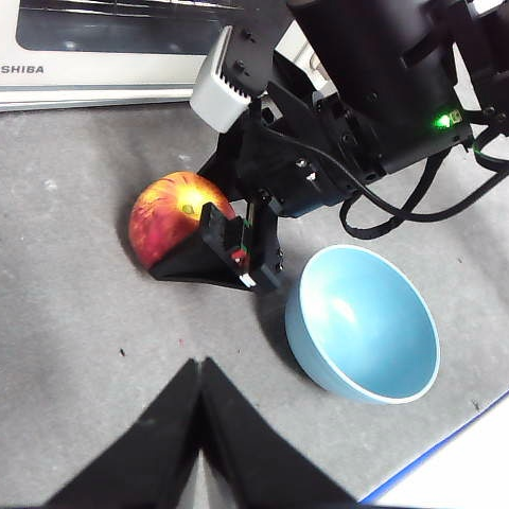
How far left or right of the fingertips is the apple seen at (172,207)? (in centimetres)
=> Left 2.0 cm.
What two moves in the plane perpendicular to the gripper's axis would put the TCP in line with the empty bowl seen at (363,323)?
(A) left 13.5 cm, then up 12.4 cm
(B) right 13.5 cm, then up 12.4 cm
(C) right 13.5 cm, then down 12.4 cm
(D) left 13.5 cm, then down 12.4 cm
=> (C) right 13.5 cm, then down 12.4 cm
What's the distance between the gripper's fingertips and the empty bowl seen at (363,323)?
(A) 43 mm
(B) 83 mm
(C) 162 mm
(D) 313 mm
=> (D) 313 mm
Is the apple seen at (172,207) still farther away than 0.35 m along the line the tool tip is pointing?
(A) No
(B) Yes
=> (A) No
